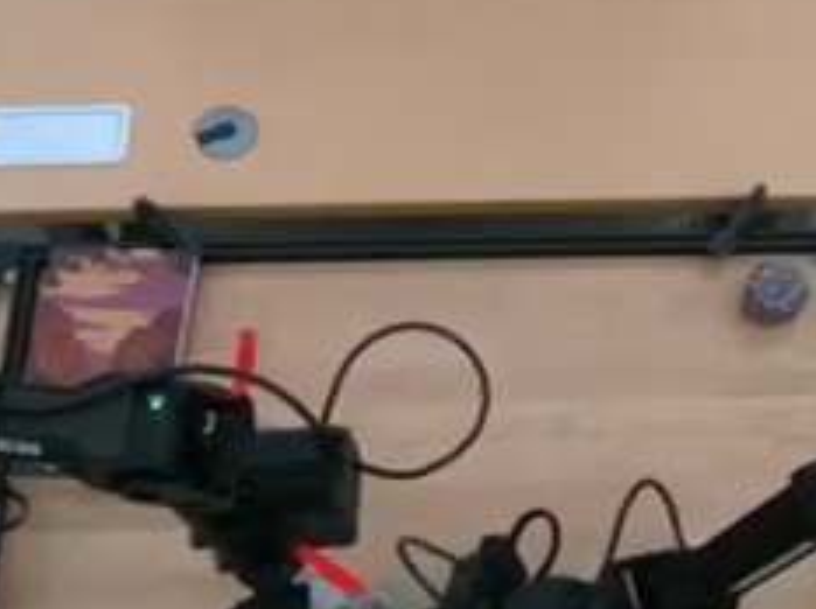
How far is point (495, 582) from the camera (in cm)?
89.6
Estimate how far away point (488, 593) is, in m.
0.884
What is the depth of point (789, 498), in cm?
74.2
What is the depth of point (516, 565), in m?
0.991
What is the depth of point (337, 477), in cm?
72.0
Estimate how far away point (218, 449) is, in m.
0.711
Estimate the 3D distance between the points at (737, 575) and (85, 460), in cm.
44.9
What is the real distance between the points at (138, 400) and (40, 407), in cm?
5.8
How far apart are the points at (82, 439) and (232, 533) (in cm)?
14.2
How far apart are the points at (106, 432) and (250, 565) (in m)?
0.181
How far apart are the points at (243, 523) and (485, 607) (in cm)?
21.2
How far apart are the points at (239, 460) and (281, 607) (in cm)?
13.1
